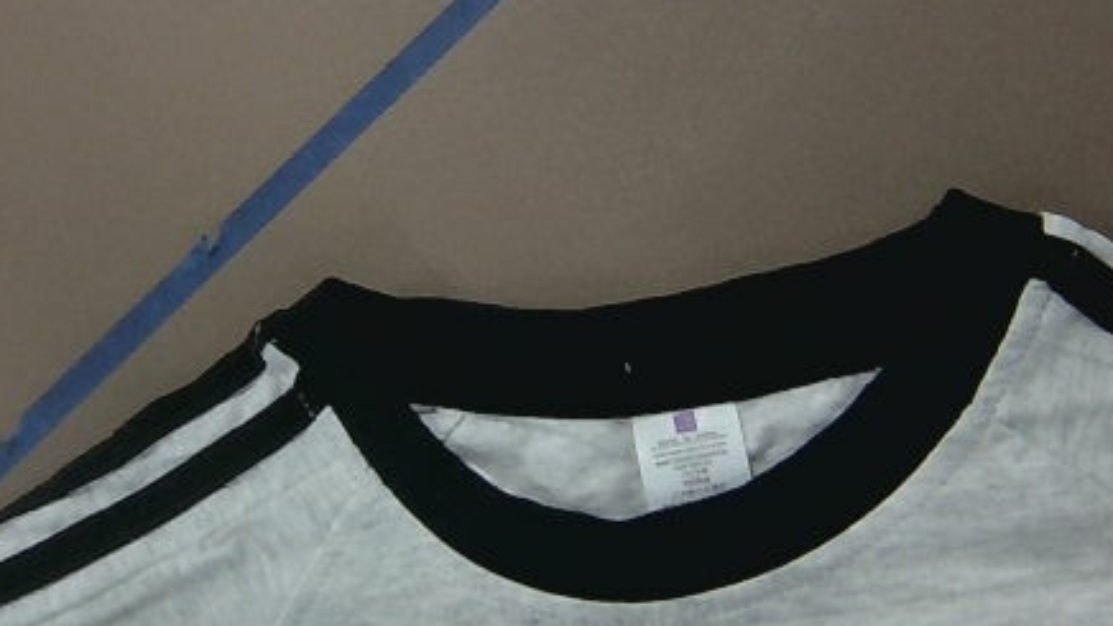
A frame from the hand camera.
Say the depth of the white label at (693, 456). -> Looks like 28.9 cm.
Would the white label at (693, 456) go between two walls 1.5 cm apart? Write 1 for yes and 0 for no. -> 0
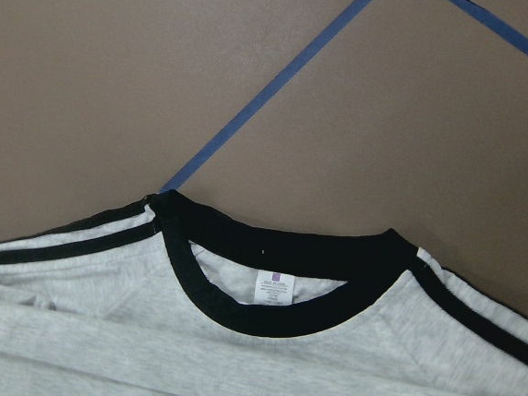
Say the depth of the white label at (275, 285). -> Looks like 29.1 cm.
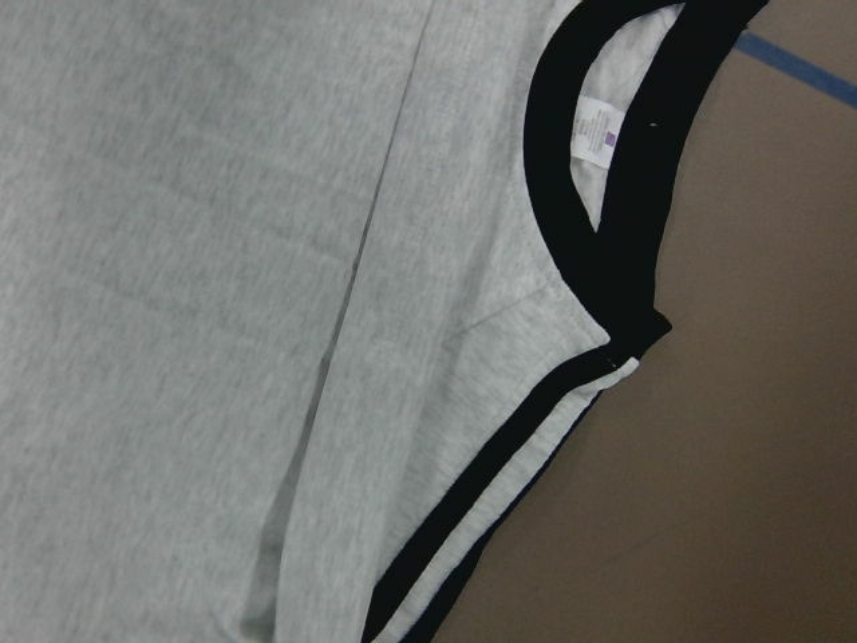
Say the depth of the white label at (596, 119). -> Looks like 26.0 cm.
